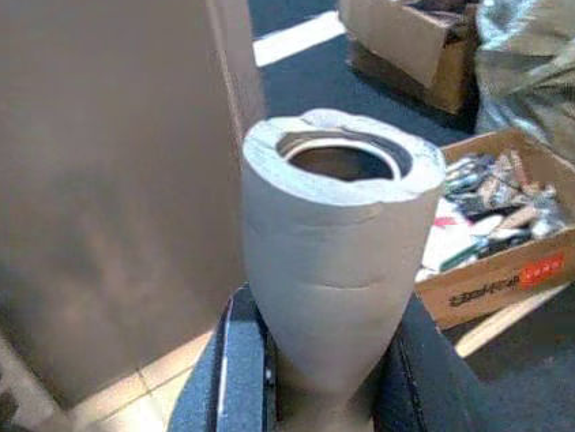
Q1. Which object lies further away from the lens, the open cardboard box @ column 513, row 255 or the spot at column 357, row 323? Reply in plain English.
A1. Probably the open cardboard box @ column 513, row 255.

Q2. Find out if the spot at column 481, row 217 is farther than 70 centimeters from the camera
Write 1 for yes and 0 for no.
A2. 1

Q3. Next: the spot at column 397, row 364 or the spot at column 480, row 199, which is closer to the camera? Reply in plain English.
A3. The spot at column 397, row 364 is closest.

Q4. Along the viewing direction, how far away is the spot at column 205, row 393? Reply in plain English.
A4. It's 7.2 centimeters away.

Q5. Estimate how far the open cardboard box @ column 513, row 255 lies from the spot at column 357, row 323 in the physical scene. Reply in plain English.
A5. They're about 99.3 centimeters apart.

